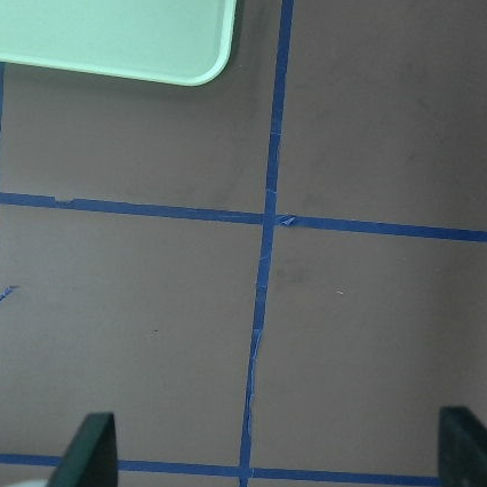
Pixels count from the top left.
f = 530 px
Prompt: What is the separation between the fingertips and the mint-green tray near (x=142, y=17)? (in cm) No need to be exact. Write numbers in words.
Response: Thirty-nine centimetres

